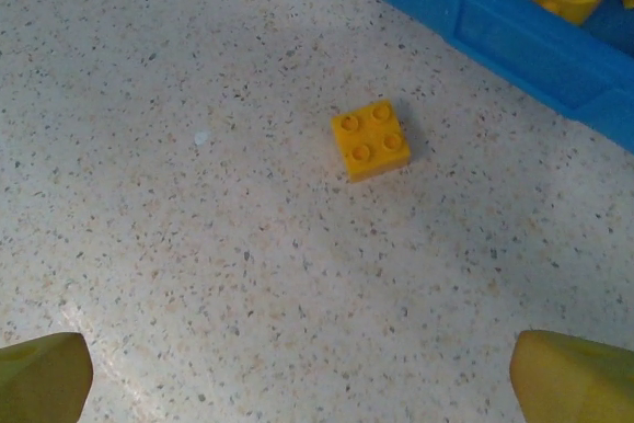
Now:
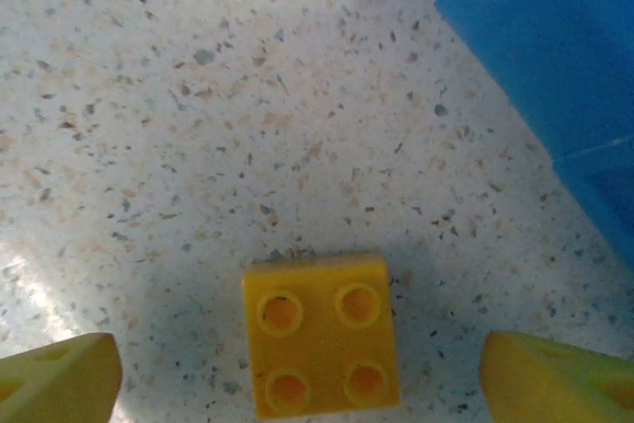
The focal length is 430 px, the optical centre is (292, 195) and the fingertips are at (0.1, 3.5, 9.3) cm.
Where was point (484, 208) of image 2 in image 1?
[434, 81]
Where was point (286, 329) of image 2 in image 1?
[352, 128]
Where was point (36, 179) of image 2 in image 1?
[227, 121]
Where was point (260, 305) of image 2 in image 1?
[339, 122]
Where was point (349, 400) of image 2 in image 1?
[386, 152]
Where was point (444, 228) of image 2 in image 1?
[418, 94]
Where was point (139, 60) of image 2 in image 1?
[263, 62]
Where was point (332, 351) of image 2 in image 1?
[373, 132]
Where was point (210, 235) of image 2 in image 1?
[310, 124]
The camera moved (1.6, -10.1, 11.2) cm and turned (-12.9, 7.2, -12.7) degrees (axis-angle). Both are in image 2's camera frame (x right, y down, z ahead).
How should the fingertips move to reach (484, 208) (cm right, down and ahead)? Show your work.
Same point in image 1: (434, 81)
Lens distortion: small
Without the rotation = (434, 81) rotated by (12.9, -7.2, 12.7) degrees = (418, 7)
Shift in y = 7 − 208 = -201 px
Pixels from centre = 7 − 195 = -188 px
Depth = (focal length × move down − pixels from centre × move ahead) ÷ shift = (430 × (-10.1) − (-188) × 11.2) ÷ (-201) = (-4343 − (-2105.6)) ÷ (-201) = -2237.4 ÷ (-201) = 11.1 cm
Right of the camera = (x − centre x) × depth ÷ focal length = (484 − 292) × 11.1 ÷ 430 = 5.0 cm
Down from the camera = (y − centre y) × depth ÷ focal length = (208 − 195) × 11.1 ÷ 430 = 0.3 cm
Offset = (right, down, depth) − fingertips = (5.0, 0.3, 11.1) − (0.1, 3.5, 9.3) = (4.9, -3.2, 1.8) cm
Would closing now pinch that exact spot? no
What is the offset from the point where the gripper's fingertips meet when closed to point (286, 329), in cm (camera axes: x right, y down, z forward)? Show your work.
Same point in image 1: (352, 128)
Lens distortion: small
Without the rotation = (352, 128) rotated by (12.9, -7.2, 12.7) degrees = (325, 36)
Shift in y = 36 − 329 = -293 px
Pixels from centre = 36 − 195 = -159 px
Depth = (focal length × move down − pixels from centre × move ahead) ÷ shift = (430 × (-10.1) − (-159) × 11.2) ÷ (-293) = (-4343 − (-1780.8)) ÷ (-293) = -2562.2 ÷ (-293) = 8.7 cm
Right of the camera = (x − centre x) × depth ÷ focal length = (286 − 292) × 8.7 ÷ 430 = -0.1 cm
Down from the camera = (y − centre y) × depth ÷ focal length = (329 − 195) × 8.7 ÷ 430 = 2.7 cm
Offset = (right, down, depth) − fingertips = (-0.1, 2.7, 8.7) − (0.1, 3.5, 9.3) = (-0.2, -0.8, -0.6) cm
Would closing now pinch that exact spot? yes
